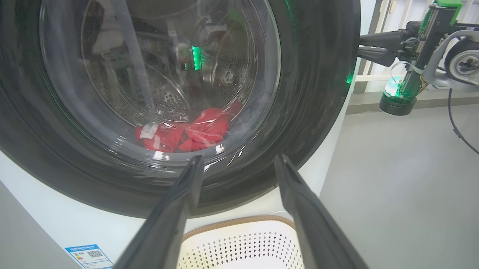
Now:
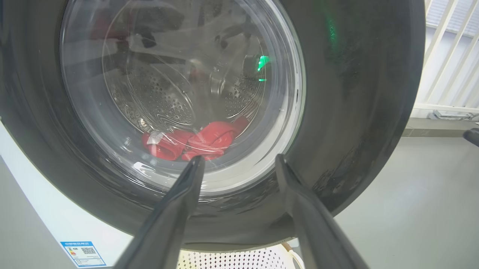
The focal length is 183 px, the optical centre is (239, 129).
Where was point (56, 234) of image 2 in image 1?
[59, 241]
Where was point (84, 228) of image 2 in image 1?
[87, 232]
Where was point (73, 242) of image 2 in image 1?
[79, 247]
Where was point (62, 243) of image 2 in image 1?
[67, 248]
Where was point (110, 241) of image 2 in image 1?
[116, 242]
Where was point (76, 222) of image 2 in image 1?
[78, 226]
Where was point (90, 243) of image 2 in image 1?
[96, 246]
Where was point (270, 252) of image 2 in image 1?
[280, 236]
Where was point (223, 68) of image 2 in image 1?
[212, 48]
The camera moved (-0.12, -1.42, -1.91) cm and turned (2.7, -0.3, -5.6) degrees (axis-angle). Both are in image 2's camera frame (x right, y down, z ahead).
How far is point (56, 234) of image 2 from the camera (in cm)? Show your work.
Same point in image 1: (59, 241)
Lens distortion: too large to triangulate
Estimated depth ~ 35.8 cm
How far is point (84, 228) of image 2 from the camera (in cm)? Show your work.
Same point in image 1: (87, 232)
Lens distortion: too large to triangulate
Estimated depth ~ 35.7 cm
